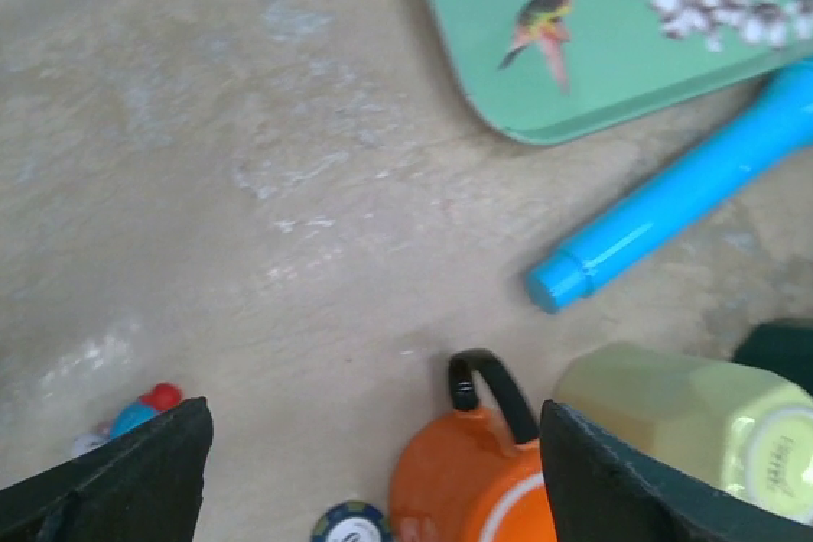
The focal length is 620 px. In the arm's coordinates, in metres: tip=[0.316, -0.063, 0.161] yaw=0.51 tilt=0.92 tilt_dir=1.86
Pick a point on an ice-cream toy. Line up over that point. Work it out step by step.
Ice-cream toy: pixel (809, 104)
Where the gripper would land: (300, 377)
Error right in the image ≈ 0.265 m
Error up in the image ≈ 0.146 m
Image right, in the arm's axes = (cos(yaw), sin(yaw)) = (cos(0.51), sin(0.51)) = (0.873, 0.488)
Image up, in the arm's axes = (-sin(yaw), cos(yaw)) = (-0.488, 0.873)
Move = error right × image right + error up × image up = 0.265 × (0.873, 0.488) + 0.146 × (-0.488, 0.873) = (0.160, 0.257) m
New position = tip + move = (0.316, -0.063) + (0.160, 0.257) = (0.476, 0.194) m
Length of the move = √(0.160² + 0.257²) = 0.303 m
Lined up before moving (within 0.02 m)? 0.303 ≥ 0.02, so no
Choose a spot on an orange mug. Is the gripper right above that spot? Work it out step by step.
Orange mug: pixel (468, 495)
Where the gripper would land: (300, 377)
Error right in the image ≈ 0.056 m
Error up in the image ≈ -0.041 m
Image right, in the arm's axes = (cos(yaw), sin(yaw)) = (cos(0.51), sin(0.51)) = (0.873, 0.488)
Image up, in the arm's axes = (-sin(yaw), cos(yaw)) = (-0.488, 0.873)
Move = error right × image right + error up × image up = 0.056 × (0.873, 0.488) + (-0.041) × (-0.488, 0.873) = (0.069, -0.008) m
New position = tip + move = (0.316, -0.063) + (0.069, -0.008) = (0.385, -0.071) m
Length of the move = √(0.069² + (-0.008)²) = 0.069 m
Lined up (within 0.02 m)? 0.069 ≥ 0.02, so no
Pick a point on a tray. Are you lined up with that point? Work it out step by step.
Tray: pixel (588, 39)
Where the gripper would land: (300, 377)
Error right in the image ≈ 0.150 m
Error up in the image ≈ 0.181 m
Image right, in the arm's axes = (cos(yaw), sin(yaw)) = (cos(0.51), sin(0.51)) = (0.873, 0.488)
Image up, in the arm's axes = (-sin(yaw), cos(yaw)) = (-0.488, 0.873)
Move = error right × image right + error up × image up = 0.150 × (0.873, 0.488) + 0.181 × (-0.488, 0.873) = (0.043, 0.231) m
New position = tip + move = (0.316, -0.063) + (0.043, 0.231) = (0.359, 0.168) m
Length of the move = √(0.043² + 0.231²) = 0.235 m
Lined up (within 0.02 m)? 0.235 ≥ 0.02, so no
